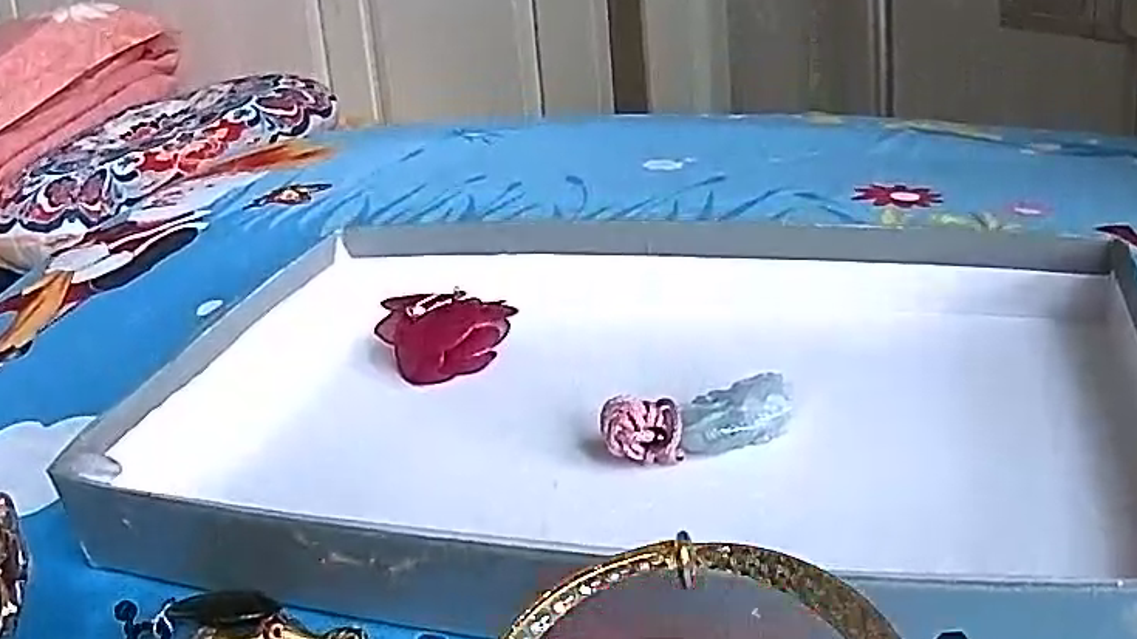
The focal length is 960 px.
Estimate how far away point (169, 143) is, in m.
0.74
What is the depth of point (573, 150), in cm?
52.3
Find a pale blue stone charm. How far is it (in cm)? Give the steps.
Position in the image: (747, 410)
Opposite edges: (680, 434), (790, 398)
Span in the image = √((790 - 680)² + (434 - 398)²) = 116 px
Actual span ≈ 3.2 cm
Distance = focal length × actual span / span in the image = 960 × 3.2 / 116 = 26.5 cm
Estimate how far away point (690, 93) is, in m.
0.89
